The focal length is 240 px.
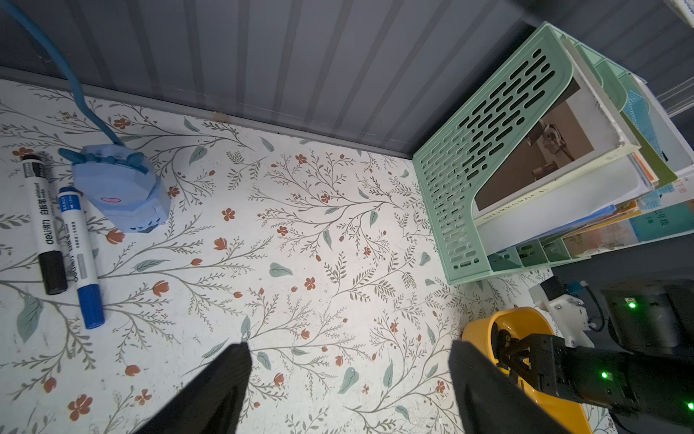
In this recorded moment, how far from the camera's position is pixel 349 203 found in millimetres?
411

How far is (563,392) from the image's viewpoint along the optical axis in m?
0.30

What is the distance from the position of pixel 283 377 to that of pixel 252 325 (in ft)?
0.22

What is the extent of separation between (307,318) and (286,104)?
1.024 feet

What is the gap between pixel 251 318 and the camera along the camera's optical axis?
11.46 inches

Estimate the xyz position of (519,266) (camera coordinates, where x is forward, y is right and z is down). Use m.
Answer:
(0.400, 0.285, 0.076)

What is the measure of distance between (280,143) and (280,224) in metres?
0.13

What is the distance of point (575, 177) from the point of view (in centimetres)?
29.2

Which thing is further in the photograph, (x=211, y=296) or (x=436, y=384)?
(x=436, y=384)

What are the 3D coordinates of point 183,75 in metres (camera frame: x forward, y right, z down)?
(0.340, -0.228, -0.186)

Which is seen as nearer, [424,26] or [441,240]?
[424,26]

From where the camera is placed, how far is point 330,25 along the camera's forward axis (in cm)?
30.0

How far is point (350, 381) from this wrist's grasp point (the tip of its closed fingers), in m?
0.26

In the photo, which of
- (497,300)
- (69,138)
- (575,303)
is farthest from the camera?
(497,300)

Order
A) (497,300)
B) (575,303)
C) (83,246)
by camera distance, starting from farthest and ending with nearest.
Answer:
(497,300)
(575,303)
(83,246)

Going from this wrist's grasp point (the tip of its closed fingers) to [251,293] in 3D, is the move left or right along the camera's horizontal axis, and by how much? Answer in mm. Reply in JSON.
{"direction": "left", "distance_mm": 118}

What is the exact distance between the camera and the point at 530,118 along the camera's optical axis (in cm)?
31.1

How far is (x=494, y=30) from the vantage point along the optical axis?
12.83 inches

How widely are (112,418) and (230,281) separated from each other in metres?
0.14

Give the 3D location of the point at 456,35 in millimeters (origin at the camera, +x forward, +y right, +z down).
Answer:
(326, 148, -228)

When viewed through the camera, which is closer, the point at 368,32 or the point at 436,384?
the point at 368,32

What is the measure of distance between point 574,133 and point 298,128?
0.39 m

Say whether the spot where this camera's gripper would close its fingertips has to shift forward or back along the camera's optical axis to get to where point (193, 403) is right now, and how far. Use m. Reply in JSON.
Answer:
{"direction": "back", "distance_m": 0.031}

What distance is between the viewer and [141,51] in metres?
0.31

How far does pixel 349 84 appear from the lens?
14.87 inches

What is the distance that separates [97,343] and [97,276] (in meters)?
0.06

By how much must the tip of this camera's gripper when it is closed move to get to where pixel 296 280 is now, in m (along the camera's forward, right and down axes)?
(0.234, -0.067, 0.031)
